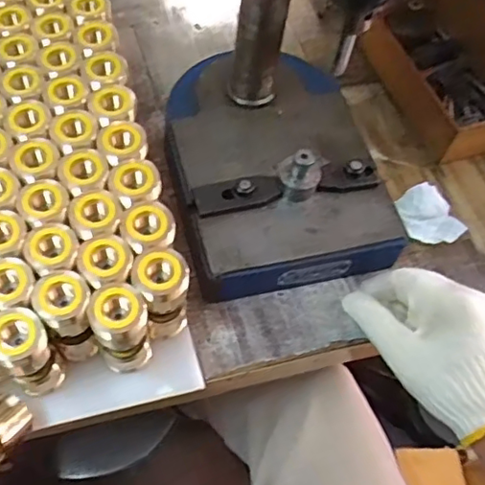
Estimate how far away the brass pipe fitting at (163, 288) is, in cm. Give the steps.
Edge pixels: (149, 250), (179, 332)
Physical size ≈ 6.9 cm
Apparent size = √((179 - 149)² + (332 - 250)²) = 87 px
Focal length ≈ 560 px
Depth = focal length × physical size / apparent size = 560 × 6.9 / 87 = 44.4 cm
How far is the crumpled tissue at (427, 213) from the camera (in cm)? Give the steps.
Edge pixels: (409, 188), (451, 243)
Physical size ≈ 6.4 cm
Apparent size = √((451 - 409)² + (243 - 188)²) = 69 px
Depth = focal length × physical size / apparent size = 560 × 6.4 / 69 = 51.9 cm
